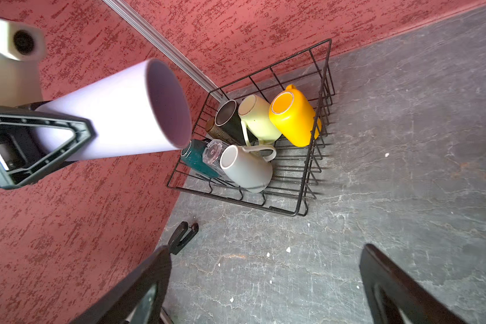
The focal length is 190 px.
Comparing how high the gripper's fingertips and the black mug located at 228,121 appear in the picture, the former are lower.
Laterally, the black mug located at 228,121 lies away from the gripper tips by 9 centimetres left.
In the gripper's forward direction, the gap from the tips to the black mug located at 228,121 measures 40 centimetres.
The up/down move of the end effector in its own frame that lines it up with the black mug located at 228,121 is 8 centimetres down.
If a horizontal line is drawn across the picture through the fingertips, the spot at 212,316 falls below it.
